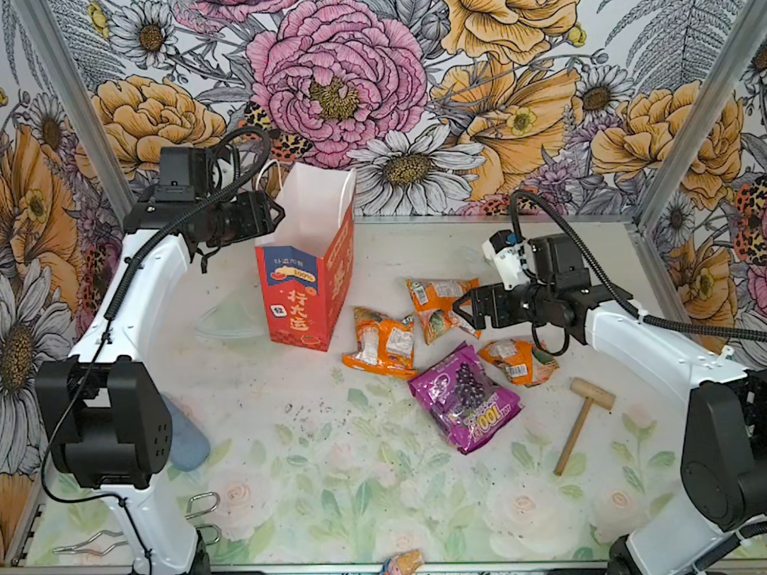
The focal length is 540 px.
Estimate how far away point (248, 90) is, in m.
1.026
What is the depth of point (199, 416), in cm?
93.9
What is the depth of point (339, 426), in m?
0.925
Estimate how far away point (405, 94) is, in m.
1.034
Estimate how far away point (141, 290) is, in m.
0.548
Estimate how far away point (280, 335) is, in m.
0.998
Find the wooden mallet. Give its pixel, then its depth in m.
(593, 394), 0.942 m
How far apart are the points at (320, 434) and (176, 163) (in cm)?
50.4
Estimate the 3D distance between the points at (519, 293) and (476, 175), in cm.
45.0
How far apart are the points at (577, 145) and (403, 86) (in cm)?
39.8
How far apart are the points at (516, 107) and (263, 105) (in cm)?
49.8
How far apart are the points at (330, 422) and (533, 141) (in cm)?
70.0
